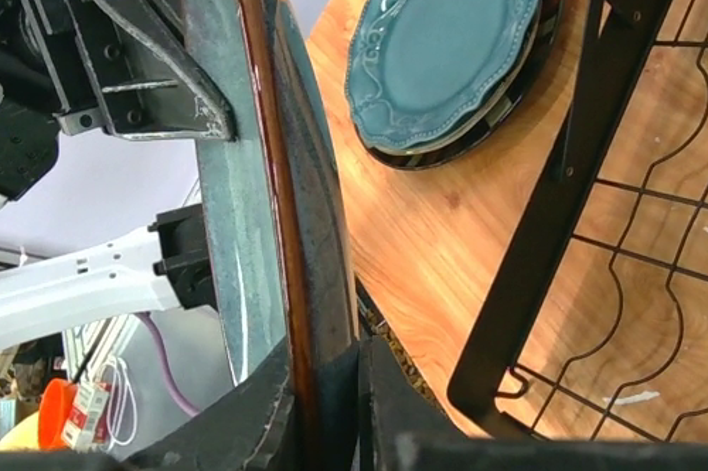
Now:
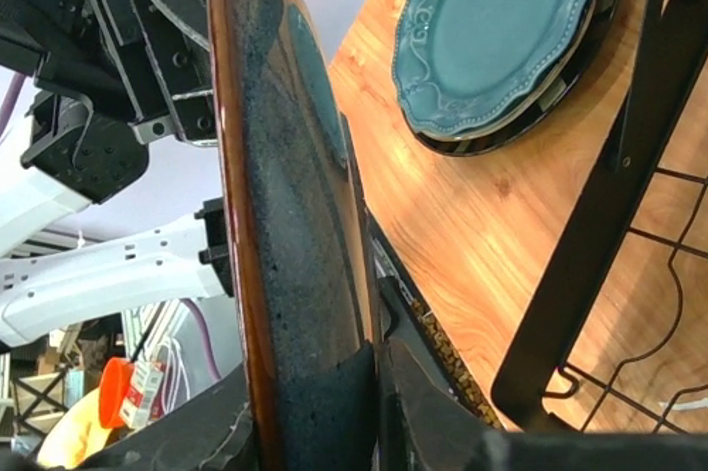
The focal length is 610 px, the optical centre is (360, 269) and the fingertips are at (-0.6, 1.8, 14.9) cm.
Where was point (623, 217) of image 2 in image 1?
[567, 223]
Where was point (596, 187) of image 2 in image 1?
[542, 196]
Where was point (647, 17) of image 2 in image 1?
[586, 40]
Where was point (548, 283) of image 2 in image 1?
[499, 288]
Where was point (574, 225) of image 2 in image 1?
[522, 232]
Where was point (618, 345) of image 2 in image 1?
[564, 345]
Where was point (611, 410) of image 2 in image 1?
[558, 407]
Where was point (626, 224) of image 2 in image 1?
[570, 229]
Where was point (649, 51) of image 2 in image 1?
[588, 70]
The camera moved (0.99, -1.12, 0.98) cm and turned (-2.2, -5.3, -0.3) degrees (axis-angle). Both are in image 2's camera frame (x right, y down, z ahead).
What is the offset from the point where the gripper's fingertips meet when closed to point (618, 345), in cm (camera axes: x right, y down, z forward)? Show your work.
Same point in image 1: (564, 345)
Lens distortion: small
Without the rotation = (564, 345) rotated by (2.2, 5.3, 0.3) degrees = (628, 325)
Disparity in y = 325 − 345 = -20 px
Pixels from centre = 325 − 269 = 56 px
Depth = (focal length × move down − pixels from centre × move ahead) / disparity = (610 × (-1.12) − 56 × 0.98) / (-20) = (-683.2 − 54.88) / (-20) = -738.08 / (-20) = 36.9 cm
Right of the camera = (x − centre x) × depth / focal length = (618 − 360) × 36.9 / 610 = 15.6 cm
Down from the camera = (y − centre y) × depth / focal length = (345 − 269) × 36.9 / 610 = 4.6 cm
From the fingertips = (right, down, depth) − fingertips = (15.6, 4.6, 36.9) − (-0.6, 1.8, 14.9) = (16.2, 2.8, 22.0) cm
Between the fingers? no
